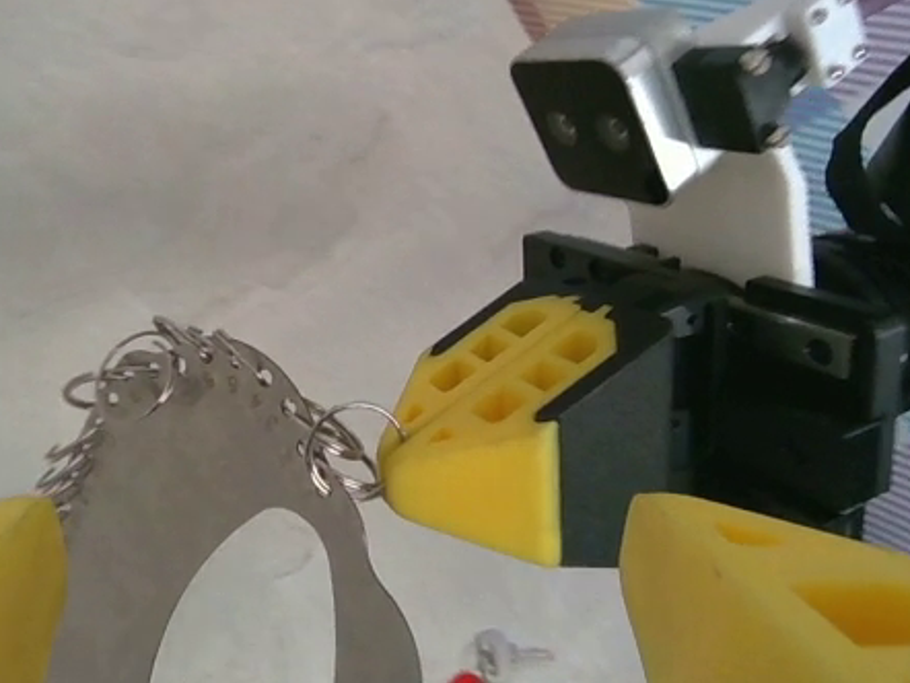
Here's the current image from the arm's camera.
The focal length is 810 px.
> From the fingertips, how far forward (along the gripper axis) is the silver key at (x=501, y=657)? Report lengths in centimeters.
About 20.5 cm.
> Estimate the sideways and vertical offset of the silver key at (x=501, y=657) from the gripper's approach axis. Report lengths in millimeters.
It's 84 mm to the right and 302 mm down in the gripper's frame.
